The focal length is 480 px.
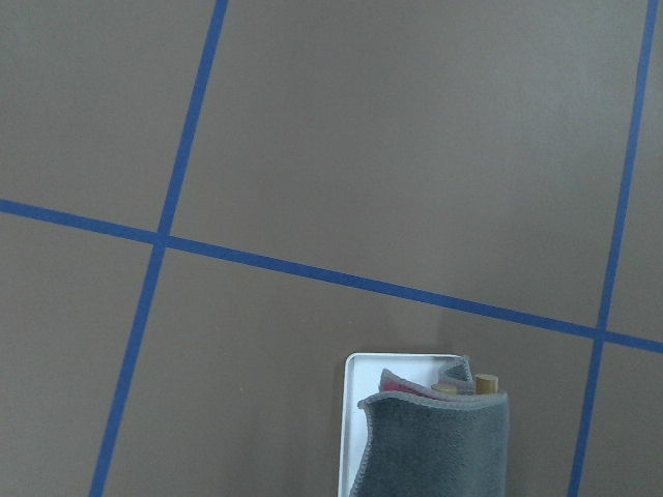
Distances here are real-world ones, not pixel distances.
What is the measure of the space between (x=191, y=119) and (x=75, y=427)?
0.26 metres

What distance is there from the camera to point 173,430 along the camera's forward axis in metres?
0.38

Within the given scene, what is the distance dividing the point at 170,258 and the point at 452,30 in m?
0.32

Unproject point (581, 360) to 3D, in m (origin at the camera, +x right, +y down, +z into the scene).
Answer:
(0.227, 0.100, 0.437)

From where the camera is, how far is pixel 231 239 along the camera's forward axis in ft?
1.30

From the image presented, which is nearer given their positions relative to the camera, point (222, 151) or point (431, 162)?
point (222, 151)

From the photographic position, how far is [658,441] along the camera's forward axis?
17.55 inches

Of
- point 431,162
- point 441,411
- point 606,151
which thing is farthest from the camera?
point 606,151

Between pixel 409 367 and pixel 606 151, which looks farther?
pixel 606 151

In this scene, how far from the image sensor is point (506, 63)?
44.2cm

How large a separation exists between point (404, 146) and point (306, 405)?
236 millimetres

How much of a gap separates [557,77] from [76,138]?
42.5 cm

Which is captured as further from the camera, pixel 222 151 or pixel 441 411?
pixel 222 151

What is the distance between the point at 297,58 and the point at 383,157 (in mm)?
112

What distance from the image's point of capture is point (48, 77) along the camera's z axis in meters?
0.38

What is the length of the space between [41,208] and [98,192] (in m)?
0.04

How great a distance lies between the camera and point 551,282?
1.433 feet

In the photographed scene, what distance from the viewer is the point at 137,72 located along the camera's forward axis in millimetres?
391

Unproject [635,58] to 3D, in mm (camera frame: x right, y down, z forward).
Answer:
(293, -187, 463)

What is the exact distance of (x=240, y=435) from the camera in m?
0.39

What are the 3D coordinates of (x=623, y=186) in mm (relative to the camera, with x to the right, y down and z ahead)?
(274, -61, 453)

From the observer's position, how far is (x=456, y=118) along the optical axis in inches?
16.98

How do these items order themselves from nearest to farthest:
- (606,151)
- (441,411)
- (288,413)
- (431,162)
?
(441,411) < (288,413) < (431,162) < (606,151)
